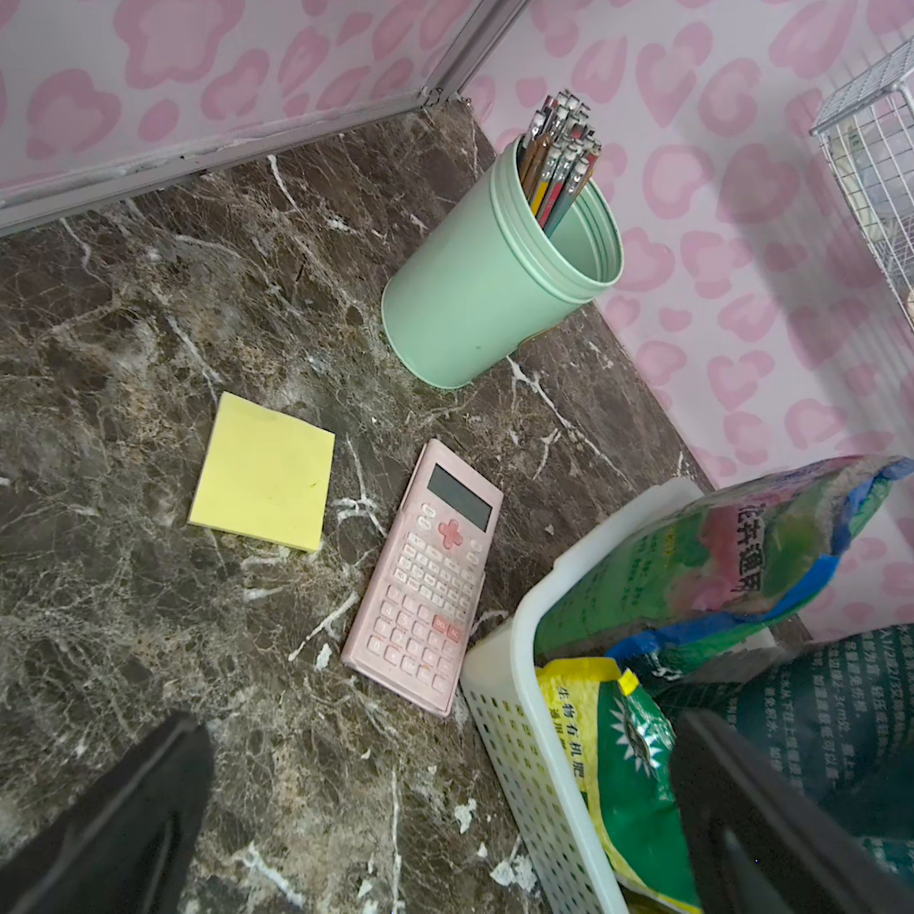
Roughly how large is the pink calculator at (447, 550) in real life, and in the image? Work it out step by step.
True size ≈ 15.8 cm
Edge pixels: (392, 689), (478, 474)
Size in the image = √((478 − 392)² + (689 − 474)²) = 232 px
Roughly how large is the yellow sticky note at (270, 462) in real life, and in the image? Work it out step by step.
True size ≈ 7.3 cm
Edge pixels: (253, 536), (282, 414)
Size in the image = √((282 − 253)² + (536 − 414)²) = 125 px
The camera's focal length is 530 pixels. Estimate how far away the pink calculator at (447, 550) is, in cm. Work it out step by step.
Depth = focal length × true size ÷ size in the image = 530 × 15.8 ÷ 232 = 36.1 cm
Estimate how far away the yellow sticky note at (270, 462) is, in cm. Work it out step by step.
Depth = focal length × true size ÷ size in the image = 530 × 7.3 ÷ 125 = 31.0 cm
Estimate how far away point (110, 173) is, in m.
0.346
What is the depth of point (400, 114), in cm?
52.8
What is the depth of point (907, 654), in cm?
25.7
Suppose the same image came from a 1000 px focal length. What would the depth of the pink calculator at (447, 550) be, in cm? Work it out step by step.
Depth = focal length × true size ÷ size in the image = 1000 × 15.8 ÷ 232 = 68.1 cm
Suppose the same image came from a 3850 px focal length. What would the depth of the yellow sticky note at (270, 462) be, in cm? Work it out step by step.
Depth = focal length × true size ÷ size in the image = 3850 × 7.3 ÷ 125 = 224.8 cm
